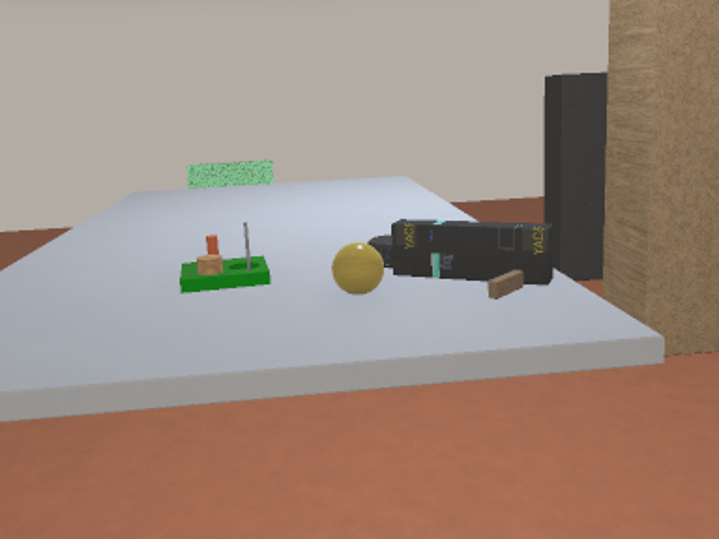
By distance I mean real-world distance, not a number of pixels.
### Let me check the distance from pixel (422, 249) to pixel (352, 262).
0.13 metres

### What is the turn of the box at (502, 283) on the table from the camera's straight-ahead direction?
43°

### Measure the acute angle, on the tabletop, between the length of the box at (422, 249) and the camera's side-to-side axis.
25°

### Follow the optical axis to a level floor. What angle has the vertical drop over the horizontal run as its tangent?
14°

